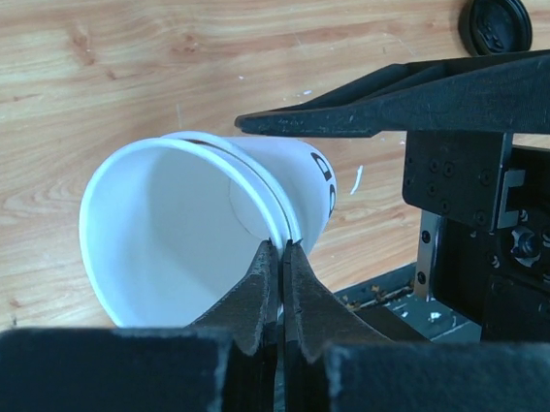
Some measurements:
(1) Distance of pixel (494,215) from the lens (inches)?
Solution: ~5.7 in.
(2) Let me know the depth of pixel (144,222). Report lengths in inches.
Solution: ~7.2 in.
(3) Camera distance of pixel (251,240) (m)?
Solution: ~0.209 m.
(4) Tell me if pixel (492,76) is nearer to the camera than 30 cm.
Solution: Yes.
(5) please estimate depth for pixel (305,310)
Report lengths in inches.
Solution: ~3.4 in.
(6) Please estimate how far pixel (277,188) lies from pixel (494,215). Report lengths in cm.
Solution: ~7.7 cm.
